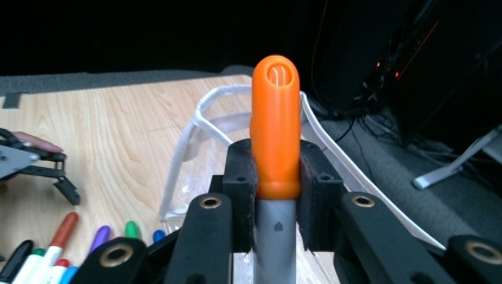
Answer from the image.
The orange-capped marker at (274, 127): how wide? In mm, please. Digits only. 18
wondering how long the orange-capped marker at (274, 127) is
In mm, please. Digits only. 49
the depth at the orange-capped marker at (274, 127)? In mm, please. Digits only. 88
